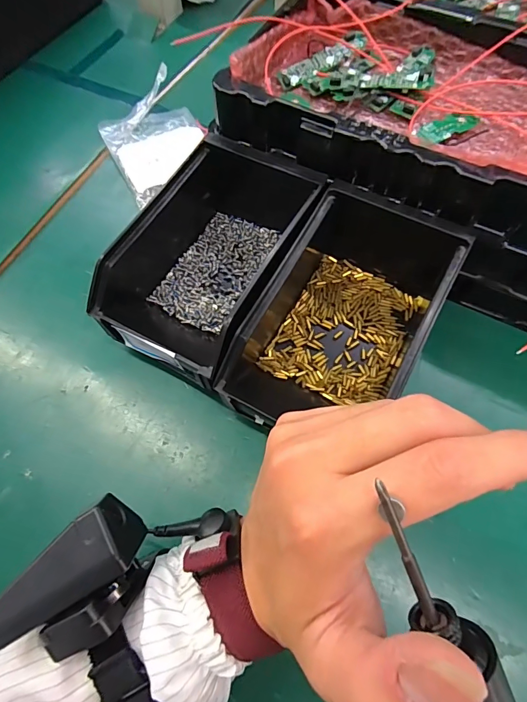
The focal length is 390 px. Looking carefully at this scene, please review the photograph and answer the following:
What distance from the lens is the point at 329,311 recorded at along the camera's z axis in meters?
0.32

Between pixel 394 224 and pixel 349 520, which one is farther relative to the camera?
pixel 394 224

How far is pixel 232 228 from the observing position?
353mm

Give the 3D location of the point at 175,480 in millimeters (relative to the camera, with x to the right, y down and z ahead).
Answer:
(-61, 90, 270)

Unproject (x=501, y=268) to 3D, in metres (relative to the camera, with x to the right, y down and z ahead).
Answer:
(0.176, -0.061, 0.287)

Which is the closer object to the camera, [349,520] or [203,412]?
[349,520]

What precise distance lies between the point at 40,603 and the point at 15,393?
18.5 centimetres

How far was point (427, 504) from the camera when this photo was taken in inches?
4.53

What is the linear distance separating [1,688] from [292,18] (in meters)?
0.47

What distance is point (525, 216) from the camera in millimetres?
248

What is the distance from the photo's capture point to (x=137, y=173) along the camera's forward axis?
38.1 cm

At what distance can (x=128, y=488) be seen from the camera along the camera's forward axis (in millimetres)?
270

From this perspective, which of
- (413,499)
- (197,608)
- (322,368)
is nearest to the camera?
(413,499)

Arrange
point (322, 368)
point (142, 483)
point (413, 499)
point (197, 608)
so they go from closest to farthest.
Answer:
1. point (413, 499)
2. point (197, 608)
3. point (142, 483)
4. point (322, 368)

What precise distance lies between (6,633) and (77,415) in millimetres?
153

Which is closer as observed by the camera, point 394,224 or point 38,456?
point 38,456

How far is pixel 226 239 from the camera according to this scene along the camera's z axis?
1.143ft

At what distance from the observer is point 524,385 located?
30.6cm

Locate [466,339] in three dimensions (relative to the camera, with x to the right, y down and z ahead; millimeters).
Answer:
(165, -9, 316)

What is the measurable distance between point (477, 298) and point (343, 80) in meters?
0.21

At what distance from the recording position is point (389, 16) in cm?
32.8

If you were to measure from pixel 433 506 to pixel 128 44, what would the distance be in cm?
59.6

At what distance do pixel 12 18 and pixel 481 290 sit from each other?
58.5 centimetres
